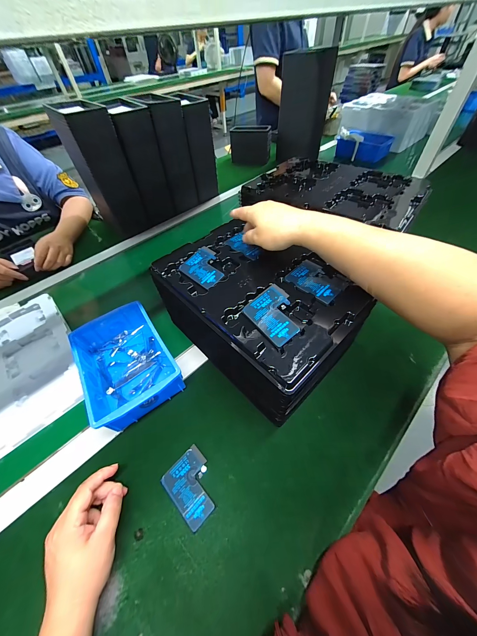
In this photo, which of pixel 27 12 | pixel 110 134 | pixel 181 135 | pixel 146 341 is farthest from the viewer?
pixel 181 135

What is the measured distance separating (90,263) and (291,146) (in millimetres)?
920

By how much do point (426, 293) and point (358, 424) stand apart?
0.218 meters

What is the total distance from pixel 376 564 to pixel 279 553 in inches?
4.24

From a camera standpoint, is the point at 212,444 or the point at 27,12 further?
the point at 212,444

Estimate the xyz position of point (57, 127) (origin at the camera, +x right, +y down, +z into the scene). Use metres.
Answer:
(-0.452, -0.478, 0.570)

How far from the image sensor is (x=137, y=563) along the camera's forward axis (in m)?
0.266

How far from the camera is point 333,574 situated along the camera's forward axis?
0.218 m

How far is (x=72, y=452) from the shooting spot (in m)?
0.432

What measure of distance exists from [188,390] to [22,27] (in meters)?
0.391

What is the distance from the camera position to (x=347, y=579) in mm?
208

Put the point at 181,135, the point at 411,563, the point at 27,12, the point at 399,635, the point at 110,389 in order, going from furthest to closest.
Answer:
the point at 181,135 > the point at 110,389 > the point at 411,563 > the point at 399,635 > the point at 27,12

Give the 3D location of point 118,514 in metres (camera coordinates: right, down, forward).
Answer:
(-0.139, 0.227, 0.263)

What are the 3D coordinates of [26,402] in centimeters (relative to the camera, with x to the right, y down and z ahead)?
(-36.9, 14.7, 39.5)

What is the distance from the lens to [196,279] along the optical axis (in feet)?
1.137

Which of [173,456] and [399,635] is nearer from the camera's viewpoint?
[399,635]

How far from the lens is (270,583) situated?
246 millimetres

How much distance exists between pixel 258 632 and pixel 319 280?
1.287 ft

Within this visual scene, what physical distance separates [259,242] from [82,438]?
0.496 m

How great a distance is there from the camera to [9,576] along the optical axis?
26.4cm

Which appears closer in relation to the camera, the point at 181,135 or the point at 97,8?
the point at 97,8

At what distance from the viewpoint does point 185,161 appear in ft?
2.302

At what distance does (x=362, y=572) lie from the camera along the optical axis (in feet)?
0.675
